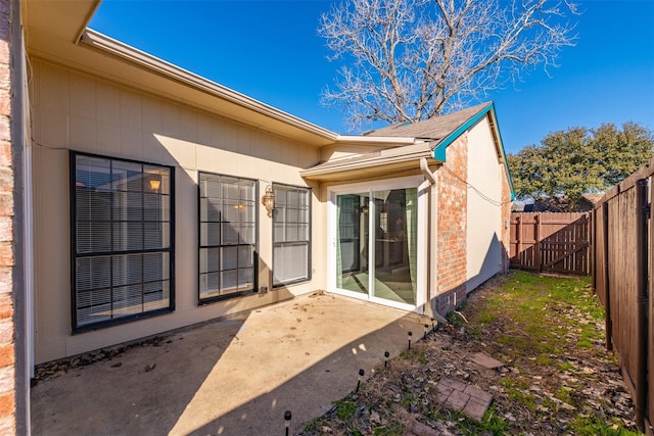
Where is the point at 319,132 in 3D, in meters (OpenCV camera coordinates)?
(-0.15, -1.73, 5.73)

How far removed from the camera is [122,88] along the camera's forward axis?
12.4 ft

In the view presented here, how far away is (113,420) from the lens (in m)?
2.37

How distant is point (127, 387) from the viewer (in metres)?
2.83

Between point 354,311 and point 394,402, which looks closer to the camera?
point 394,402

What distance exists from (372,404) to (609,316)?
3636mm

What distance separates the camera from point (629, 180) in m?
2.77

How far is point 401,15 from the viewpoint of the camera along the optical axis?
543 inches

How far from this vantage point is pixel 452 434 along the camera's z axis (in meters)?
2.32

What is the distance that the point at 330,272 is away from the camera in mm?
6379

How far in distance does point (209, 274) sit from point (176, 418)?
248 centimetres

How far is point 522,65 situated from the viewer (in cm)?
1280

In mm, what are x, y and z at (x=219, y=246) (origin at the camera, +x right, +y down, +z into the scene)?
(-1811, 481, 4766)

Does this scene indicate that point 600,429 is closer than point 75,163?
Yes

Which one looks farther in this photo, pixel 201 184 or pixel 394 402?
pixel 201 184

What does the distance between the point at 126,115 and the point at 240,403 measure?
3.83 meters

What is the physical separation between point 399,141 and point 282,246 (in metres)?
3.07

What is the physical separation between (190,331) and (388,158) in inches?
163

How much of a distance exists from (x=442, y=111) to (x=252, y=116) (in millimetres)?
13169

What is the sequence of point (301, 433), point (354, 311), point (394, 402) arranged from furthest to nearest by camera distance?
point (354, 311)
point (394, 402)
point (301, 433)

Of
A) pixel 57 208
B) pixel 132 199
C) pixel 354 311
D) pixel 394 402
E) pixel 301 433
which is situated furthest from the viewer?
pixel 354 311

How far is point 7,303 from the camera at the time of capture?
3.41 ft

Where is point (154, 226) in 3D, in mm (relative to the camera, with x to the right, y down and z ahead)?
(-2475, 118, 4078)
